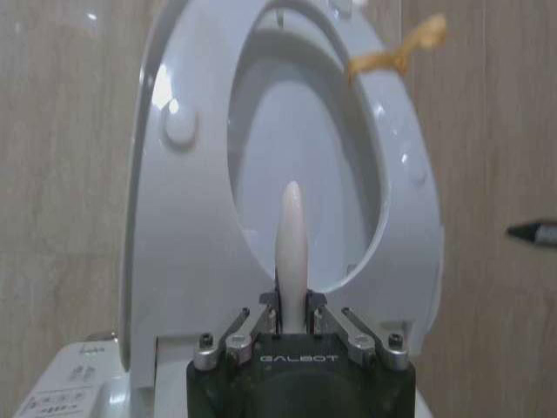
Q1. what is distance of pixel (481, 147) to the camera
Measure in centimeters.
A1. 65.7 centimeters.

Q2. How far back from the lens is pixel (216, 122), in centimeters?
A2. 30.3 centimeters.

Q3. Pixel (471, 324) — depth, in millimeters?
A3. 668 millimeters.

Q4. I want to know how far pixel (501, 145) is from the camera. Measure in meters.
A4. 0.615 meters.

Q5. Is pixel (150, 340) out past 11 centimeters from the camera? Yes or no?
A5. Yes.

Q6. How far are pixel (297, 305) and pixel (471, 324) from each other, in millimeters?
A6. 678 millimeters.

